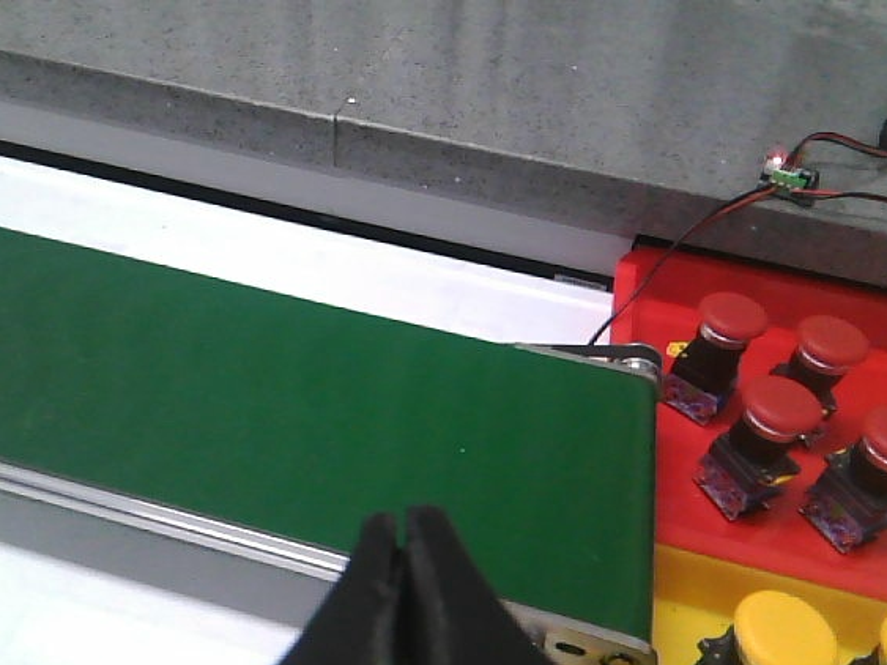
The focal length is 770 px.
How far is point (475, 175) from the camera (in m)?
0.535
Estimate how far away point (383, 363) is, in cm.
39.9
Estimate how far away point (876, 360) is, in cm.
53.1
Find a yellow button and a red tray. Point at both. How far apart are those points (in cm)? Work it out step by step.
Yellow button: at (788, 646), depth: about 29.3 cm
Red tray: at (777, 542), depth: about 41.7 cm
Gap in the image plane: about 5.7 cm
Depth gap = 41.7 - 29.3 = 12.4 cm
Straight-line distance = sqrt(gap in the image plane^2 + depth gap^2) = sqrt(5.7^2 + 12.4^2) = 13.6 cm
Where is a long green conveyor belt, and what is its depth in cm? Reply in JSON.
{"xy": [267, 410], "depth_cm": 37.0}
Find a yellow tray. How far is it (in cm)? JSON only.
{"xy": [701, 590], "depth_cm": 38.2}
